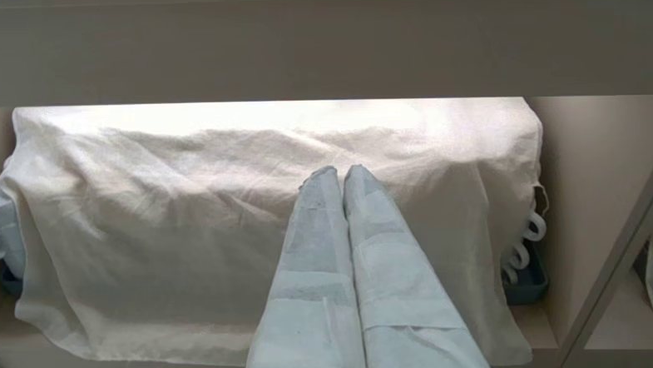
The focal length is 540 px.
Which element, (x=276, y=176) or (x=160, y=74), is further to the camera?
(x=276, y=176)

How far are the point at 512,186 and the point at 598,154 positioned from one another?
0.348 feet

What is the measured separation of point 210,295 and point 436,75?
0.457 m

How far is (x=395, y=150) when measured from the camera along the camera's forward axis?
2.367 ft

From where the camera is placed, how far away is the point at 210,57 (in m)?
0.442

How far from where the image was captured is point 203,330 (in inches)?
29.26

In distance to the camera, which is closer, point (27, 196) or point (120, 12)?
point (120, 12)

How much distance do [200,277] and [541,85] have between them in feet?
1.625

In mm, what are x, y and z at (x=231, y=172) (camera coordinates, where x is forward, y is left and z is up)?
(729, 129, 15)

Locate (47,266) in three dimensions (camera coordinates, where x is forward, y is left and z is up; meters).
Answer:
(0.733, 0.390, -0.114)

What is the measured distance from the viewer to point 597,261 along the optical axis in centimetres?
64.2

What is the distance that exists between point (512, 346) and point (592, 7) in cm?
46.7

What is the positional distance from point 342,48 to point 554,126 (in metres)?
0.428

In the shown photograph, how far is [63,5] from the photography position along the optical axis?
1.333ft

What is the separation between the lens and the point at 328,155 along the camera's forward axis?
0.740 m

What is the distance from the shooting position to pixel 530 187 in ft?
2.344

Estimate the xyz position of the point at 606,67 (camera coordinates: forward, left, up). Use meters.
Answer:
(0.460, -0.227, 0.094)

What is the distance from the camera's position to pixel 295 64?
44.8cm

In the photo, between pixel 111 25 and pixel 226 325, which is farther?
pixel 226 325

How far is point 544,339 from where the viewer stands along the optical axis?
0.743 metres

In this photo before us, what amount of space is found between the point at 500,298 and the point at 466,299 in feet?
0.184
